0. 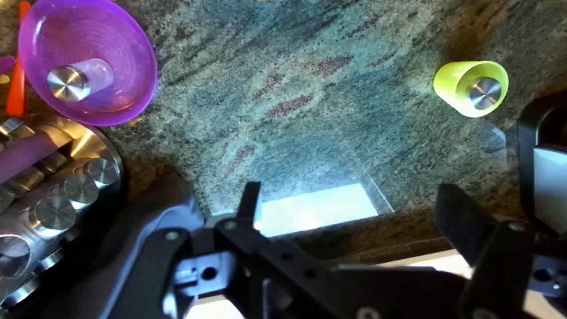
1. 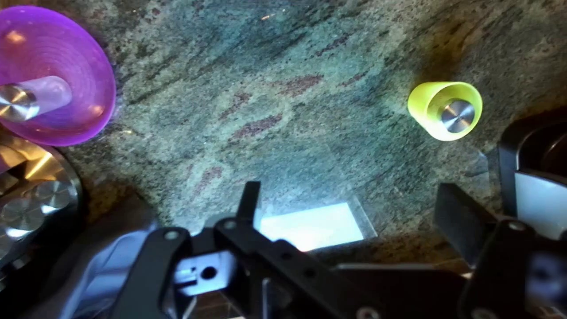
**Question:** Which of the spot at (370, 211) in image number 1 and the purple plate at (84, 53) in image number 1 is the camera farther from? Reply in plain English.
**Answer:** Of the spot at (370, 211) in image number 1 and the purple plate at (84, 53) in image number 1, the more distant from the viewpoint is the spot at (370, 211) in image number 1.

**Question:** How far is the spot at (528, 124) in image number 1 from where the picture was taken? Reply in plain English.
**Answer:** The camera is separated from the spot at (528, 124) in image number 1 by 0.502 metres.

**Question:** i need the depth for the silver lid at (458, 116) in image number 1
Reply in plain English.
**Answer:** The camera sees the silver lid at (458, 116) in image number 1 at a depth of 0.415 metres.

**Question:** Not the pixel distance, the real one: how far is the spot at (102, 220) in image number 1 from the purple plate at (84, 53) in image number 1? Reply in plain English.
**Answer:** Going straight from the spot at (102, 220) in image number 1 to the purple plate at (84, 53) in image number 1 covers 0.240 metres.

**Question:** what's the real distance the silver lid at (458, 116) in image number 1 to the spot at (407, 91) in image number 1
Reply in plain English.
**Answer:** The segment joining the silver lid at (458, 116) in image number 1 and the spot at (407, 91) in image number 1 has a length of 0.102 metres.

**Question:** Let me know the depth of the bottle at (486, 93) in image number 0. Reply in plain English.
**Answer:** Looking through the camera, the bottle at (486, 93) in image number 0 is about 0.438 metres away.

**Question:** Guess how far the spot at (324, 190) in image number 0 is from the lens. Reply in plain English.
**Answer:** Along the camera's viewing axis, the spot at (324, 190) in image number 0 is 0.593 metres out.

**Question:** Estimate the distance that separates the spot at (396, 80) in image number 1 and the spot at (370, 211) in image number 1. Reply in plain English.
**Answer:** The real-world distance between the spot at (396, 80) in image number 1 and the spot at (370, 211) in image number 1 is approximately 0.225 metres.

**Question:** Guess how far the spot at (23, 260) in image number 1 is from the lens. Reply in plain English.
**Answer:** The depth of the spot at (23, 260) in image number 1 is 0.477 metres.

